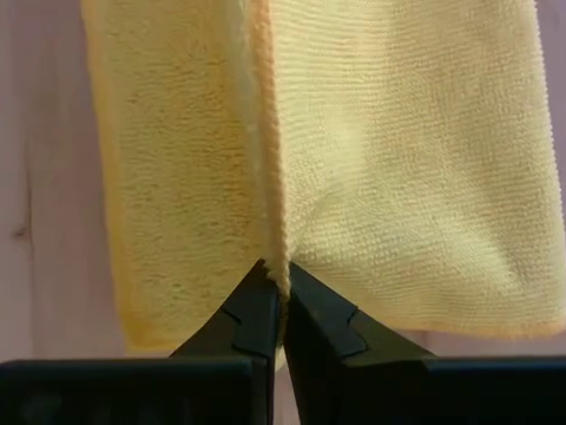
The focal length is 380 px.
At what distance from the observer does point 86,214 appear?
5.18 inches

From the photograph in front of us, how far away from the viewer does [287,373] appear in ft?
0.473

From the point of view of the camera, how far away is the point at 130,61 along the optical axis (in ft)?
0.405

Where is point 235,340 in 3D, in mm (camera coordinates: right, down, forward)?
(-8, 21, 62)

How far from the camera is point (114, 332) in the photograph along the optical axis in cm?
13.6

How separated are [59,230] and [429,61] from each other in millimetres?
143

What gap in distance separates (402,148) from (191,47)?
0.078m

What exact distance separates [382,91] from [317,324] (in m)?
0.090

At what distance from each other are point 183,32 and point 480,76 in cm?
10.0

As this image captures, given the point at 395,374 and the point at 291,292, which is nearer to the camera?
the point at 395,374

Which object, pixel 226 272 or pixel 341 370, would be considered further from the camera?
pixel 226 272

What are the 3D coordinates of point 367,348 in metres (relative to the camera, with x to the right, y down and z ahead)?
(0.013, 0.022, 0.063)

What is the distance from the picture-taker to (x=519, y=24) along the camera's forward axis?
133 millimetres

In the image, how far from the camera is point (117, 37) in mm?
123

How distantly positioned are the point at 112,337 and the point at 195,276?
0.043 meters

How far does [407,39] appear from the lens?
134mm

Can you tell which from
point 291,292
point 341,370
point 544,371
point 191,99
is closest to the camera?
point 544,371

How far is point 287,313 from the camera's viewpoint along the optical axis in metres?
0.091

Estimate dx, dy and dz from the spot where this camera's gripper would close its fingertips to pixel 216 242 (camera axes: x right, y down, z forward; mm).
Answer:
(-23, -8, 16)

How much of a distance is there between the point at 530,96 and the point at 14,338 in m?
0.200

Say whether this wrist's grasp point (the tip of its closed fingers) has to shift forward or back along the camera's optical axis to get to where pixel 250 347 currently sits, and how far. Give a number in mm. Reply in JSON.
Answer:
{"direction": "back", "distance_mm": 49}

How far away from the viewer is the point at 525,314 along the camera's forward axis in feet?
0.442

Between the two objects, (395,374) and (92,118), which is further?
(92,118)

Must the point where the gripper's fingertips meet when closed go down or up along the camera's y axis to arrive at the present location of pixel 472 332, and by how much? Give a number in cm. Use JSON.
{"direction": "down", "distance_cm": 2.2}

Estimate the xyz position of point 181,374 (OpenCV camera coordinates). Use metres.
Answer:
(-0.009, 0.015, 0.034)

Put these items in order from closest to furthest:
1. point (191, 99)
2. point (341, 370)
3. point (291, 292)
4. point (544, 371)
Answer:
point (544, 371), point (341, 370), point (291, 292), point (191, 99)

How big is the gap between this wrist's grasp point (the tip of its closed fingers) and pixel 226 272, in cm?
2.5
